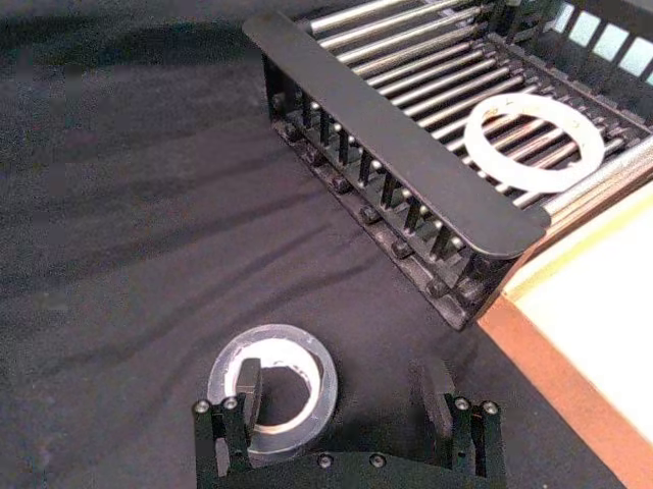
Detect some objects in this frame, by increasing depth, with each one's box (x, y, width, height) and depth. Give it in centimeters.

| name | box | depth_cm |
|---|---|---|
| black metal dish rack | [244, 0, 409, 330] | 19.6 |
| clear tape roll | [207, 324, 131, 137] | 19.8 |
| white ring | [224, 338, 96, 97] | 20.4 |
| white ring | [464, 93, 141, 101] | 26.7 |

